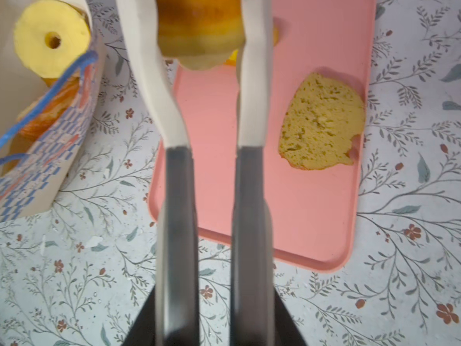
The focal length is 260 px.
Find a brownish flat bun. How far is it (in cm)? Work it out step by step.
Location: (320, 122)
Opposite edges: (310, 170), (337, 78)
Size in pixels = √((337 - 310)² + (170 - 78)²) = 96 px
Physical size ≈ 11.2 cm
Depth = focal length · physical size / size in pixels = 260 · 11.2 / 96 = 30.3 cm
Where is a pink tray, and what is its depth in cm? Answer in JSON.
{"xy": [309, 212], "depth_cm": 32.2}
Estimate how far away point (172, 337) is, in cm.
6.0
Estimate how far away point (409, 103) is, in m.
0.319
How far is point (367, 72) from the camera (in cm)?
33.1
